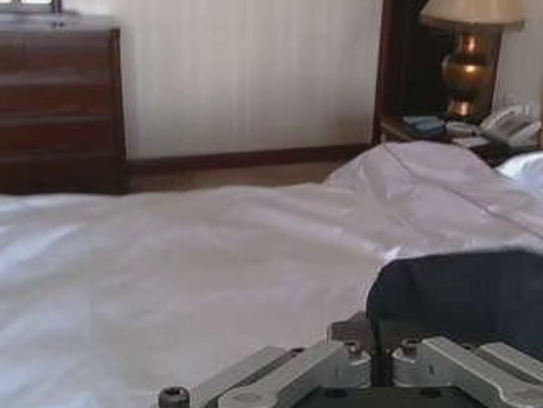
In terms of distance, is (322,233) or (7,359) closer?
(7,359)

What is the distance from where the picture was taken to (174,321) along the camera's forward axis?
1.179 m

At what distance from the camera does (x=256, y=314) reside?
120.9cm

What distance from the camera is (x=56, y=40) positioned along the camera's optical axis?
288.1cm

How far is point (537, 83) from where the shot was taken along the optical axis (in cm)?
252.4

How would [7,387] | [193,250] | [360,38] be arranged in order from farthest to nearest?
[360,38] > [193,250] > [7,387]

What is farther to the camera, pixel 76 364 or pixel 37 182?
pixel 37 182

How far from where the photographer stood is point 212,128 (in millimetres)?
3708

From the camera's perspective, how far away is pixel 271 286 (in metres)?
1.299

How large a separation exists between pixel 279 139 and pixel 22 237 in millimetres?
2505

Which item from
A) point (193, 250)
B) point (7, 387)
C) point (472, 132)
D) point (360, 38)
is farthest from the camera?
point (360, 38)

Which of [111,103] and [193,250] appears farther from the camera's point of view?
[111,103]

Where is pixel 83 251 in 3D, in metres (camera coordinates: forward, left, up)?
(1.418, 0.392, -0.101)

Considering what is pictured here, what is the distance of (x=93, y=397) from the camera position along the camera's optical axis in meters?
0.984

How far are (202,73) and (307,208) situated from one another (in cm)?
204.8

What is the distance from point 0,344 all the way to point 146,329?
0.230m

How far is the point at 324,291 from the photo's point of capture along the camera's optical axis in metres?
1.284

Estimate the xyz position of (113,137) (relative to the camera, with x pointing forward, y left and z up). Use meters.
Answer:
(3.098, 0.728, 0.308)

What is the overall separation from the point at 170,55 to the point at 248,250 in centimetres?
228.3

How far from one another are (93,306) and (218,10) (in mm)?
2574

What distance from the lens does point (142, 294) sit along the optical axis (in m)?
1.261

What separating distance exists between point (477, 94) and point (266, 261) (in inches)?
64.32

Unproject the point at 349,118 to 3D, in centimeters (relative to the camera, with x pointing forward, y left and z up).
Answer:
(394.6, -47.9, 52.4)
